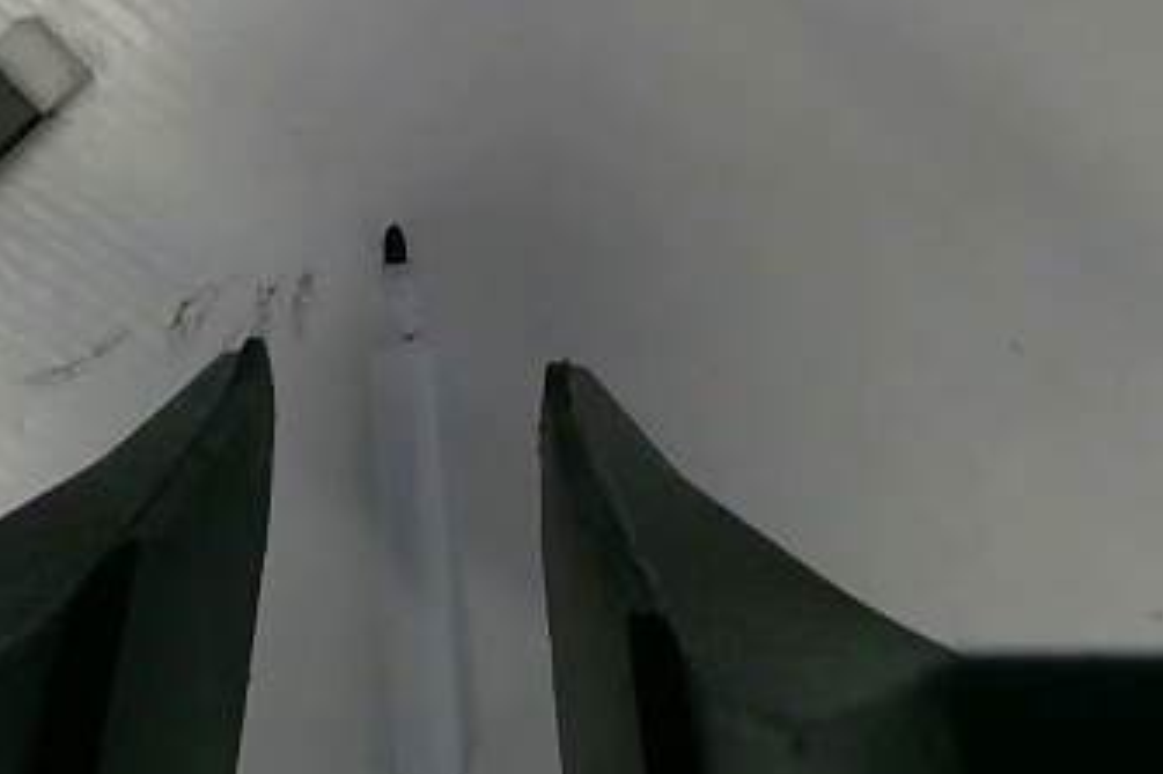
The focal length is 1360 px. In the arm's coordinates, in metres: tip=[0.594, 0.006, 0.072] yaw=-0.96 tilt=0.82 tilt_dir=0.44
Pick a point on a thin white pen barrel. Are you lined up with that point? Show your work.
Thin white pen barrel: pixel (404, 373)
Spot straight below the gripper: (363, 322)
Gap right in the image: about 0.006 m
Gap up in the image: about -0.007 m
Image right, in the arm's axes = (cos(yaw), sin(yaw)) = (cos(-0.96), sin(-0.96)) = (0.574, -0.819)
Image up, in the arm's axes = (-sin(yaw), cos(yaw)) = (0.819, 0.574)
Move = gap right * image right + gap up * image up = 0.006 * (0.574, -0.819) + (-0.007) * (0.819, 0.574) = (-0.002, -0.009) m
Target = tip + move = (0.594, 0.006) + (-0.002, -0.009) = (0.592, -0.003) m
Length of the move = sqrt((-0.002)^2 + (-0.009)^2) = 0.009 m
Lined up (within 0.02 m)? 0.009 < 0.02, so yes
